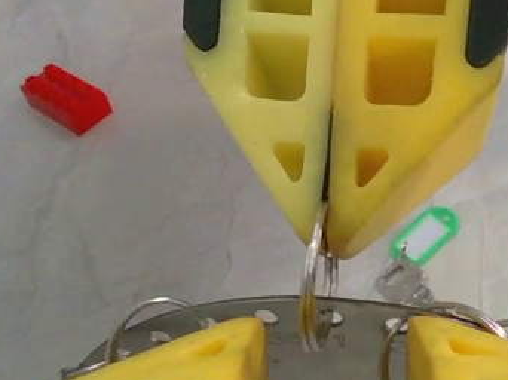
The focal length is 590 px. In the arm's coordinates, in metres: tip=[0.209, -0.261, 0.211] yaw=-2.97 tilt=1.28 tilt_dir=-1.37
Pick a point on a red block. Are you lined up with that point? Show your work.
Red block: at (70, 101)
Going straight down, the gripper lands: below the picture
Gap right in the picture ≈ -0.201 m
Gap up in the picture ≈ 0.275 m
Picture right, in the arm's axes = (cos(yaw), sin(yaw)) = (cos(-2.97), sin(-2.97)) = (-0.985, -0.171)
Picture up, in the arm's axes = (-sin(yaw), cos(yaw)) = (0.171, -0.985)
Move = gap right · picture right + gap up · picture up = -0.201 · (-0.985, -0.171) + 0.275 · (0.171, -0.985) = (0.245, -0.237) m
Target = tip + move = (0.209, -0.261) + (0.245, -0.237) = (0.454, -0.498) m
Distance to move = √(0.245² + (-0.237)²) = 0.341 m
Lined up (within 0.02 m)? 0.341 ≥ 0.02, so no
